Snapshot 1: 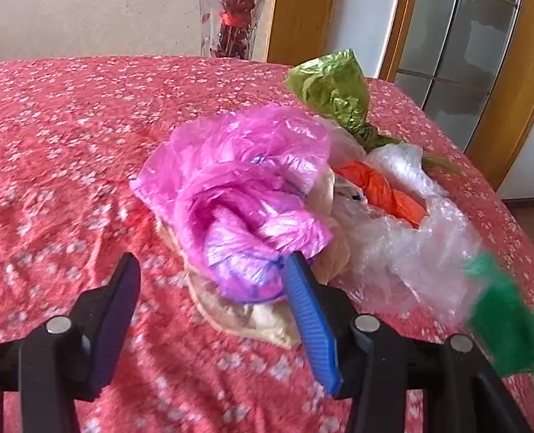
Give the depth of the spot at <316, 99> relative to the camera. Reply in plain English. About 25.1 cm.
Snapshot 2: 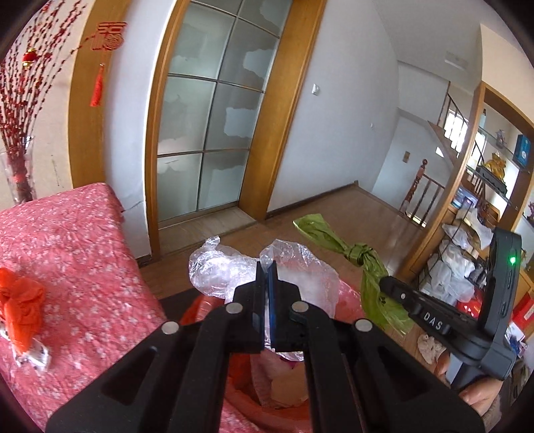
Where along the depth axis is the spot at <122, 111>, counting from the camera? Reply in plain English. 59.9 cm or so.
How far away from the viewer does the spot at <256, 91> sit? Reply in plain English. Estimated at 137.5 cm.
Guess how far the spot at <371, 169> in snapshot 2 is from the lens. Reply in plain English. Approximately 404.7 cm.
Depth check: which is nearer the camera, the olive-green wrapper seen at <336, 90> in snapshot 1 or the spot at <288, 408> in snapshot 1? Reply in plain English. That would be the spot at <288, 408> in snapshot 1.
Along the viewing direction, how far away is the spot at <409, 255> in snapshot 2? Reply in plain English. It's about 161.0 cm away.
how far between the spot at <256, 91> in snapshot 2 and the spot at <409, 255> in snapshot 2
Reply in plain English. Looks like 200.3 cm.
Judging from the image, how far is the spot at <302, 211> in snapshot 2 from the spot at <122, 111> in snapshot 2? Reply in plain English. That's roughly 194.1 cm.
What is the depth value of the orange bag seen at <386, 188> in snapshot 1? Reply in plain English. I'd estimate 22.3 cm.
